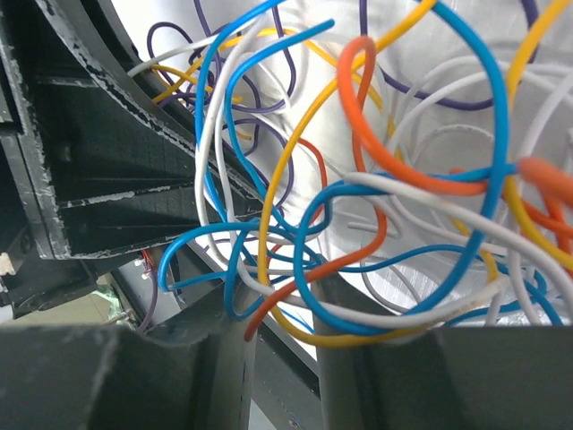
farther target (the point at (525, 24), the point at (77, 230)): The point at (77, 230)
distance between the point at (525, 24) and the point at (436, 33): 2.1 cm
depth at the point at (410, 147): 11.4 cm
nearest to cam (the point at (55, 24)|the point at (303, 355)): The point at (55, 24)
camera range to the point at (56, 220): 11.0 cm
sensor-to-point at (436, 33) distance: 9.4 cm
